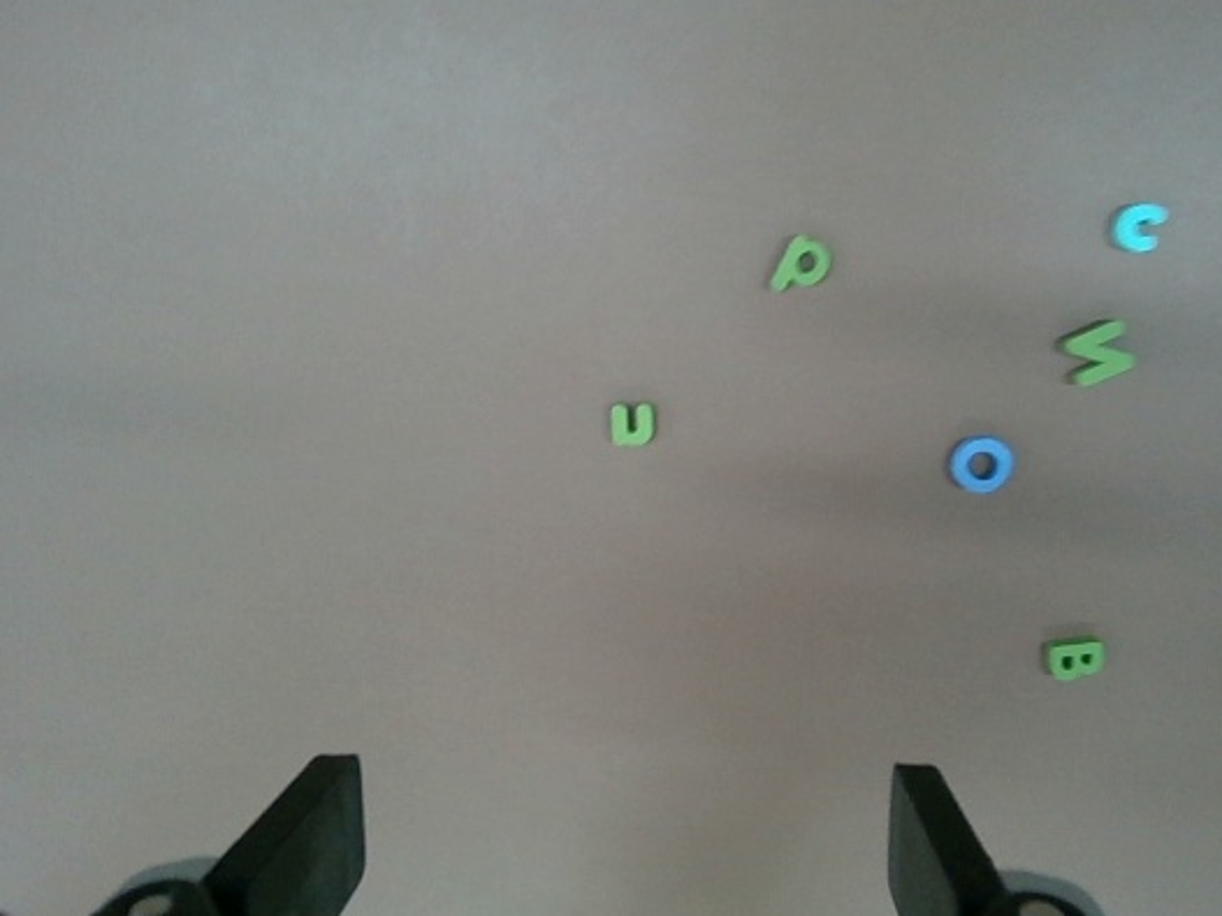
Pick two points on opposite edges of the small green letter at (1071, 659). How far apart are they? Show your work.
Physical size ≈ 3.6 cm
Endpoints: (1046, 659), (1104, 659)
Size in pixels = 1104 − 1046 = 58 px
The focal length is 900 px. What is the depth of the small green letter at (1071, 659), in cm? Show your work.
Depth = focal length × physical size / size in pixels = 900 × 3.6 / 58 = 55.9 cm
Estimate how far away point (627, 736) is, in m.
0.587
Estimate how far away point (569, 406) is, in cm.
52.7
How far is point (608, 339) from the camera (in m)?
0.515
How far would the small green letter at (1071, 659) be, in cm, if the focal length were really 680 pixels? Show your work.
Depth = focal length × physical size / size in pixels = 680 × 3.6 / 58 = 42.2 cm
